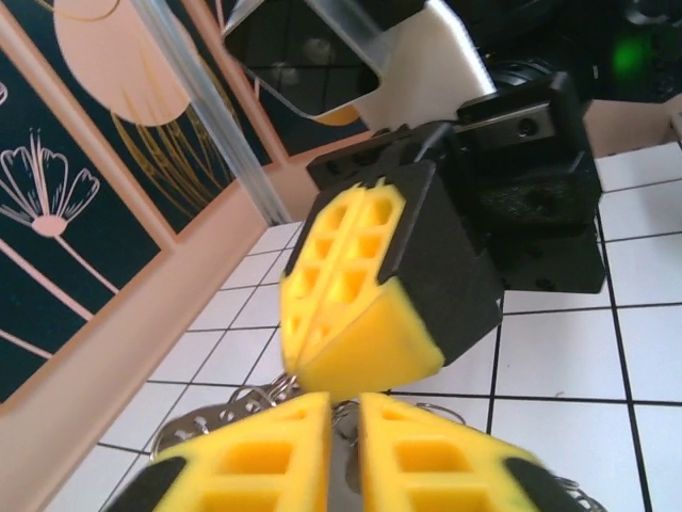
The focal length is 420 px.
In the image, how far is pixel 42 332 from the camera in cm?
55.7

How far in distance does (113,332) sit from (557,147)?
0.67 m

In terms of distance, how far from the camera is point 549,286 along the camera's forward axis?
0.14 meters

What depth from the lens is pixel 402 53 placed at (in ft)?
0.44

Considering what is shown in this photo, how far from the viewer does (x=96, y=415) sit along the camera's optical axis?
0.60m

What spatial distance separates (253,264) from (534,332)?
52.7 centimetres

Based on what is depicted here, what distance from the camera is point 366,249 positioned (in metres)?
0.12

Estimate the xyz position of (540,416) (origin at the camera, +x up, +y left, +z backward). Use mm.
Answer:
(-126, -161, -333)

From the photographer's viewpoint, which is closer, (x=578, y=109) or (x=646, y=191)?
(x=578, y=109)

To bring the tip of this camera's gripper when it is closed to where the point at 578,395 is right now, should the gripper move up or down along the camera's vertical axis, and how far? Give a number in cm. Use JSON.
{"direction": "down", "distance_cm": 7.5}

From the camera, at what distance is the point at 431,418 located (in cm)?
7.7

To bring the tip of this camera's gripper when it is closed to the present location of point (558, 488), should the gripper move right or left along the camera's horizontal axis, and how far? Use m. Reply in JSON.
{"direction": "right", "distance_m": 0.029}

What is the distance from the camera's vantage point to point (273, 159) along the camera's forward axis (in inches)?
35.01

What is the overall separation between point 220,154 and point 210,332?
39.5cm

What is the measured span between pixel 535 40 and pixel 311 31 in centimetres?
11.5

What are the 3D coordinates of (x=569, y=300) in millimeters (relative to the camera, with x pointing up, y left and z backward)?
(-41, -226, -410)

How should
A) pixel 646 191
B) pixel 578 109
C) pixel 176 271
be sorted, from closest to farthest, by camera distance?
pixel 578 109, pixel 646 191, pixel 176 271

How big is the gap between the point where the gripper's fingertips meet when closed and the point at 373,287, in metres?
0.03

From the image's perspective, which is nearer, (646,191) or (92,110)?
(646,191)

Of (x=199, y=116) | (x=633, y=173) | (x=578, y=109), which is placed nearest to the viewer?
(x=578, y=109)

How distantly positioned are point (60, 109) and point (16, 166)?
114 millimetres

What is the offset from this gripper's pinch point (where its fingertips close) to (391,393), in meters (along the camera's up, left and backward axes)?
(-0.099, -0.051, -0.322)

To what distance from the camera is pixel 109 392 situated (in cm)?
61.7

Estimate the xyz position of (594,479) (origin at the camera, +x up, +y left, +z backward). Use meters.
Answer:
(-0.150, -0.173, -0.283)

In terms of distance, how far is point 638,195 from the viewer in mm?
486

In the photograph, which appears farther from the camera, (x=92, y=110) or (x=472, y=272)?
(x=92, y=110)

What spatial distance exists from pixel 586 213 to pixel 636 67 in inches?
4.13
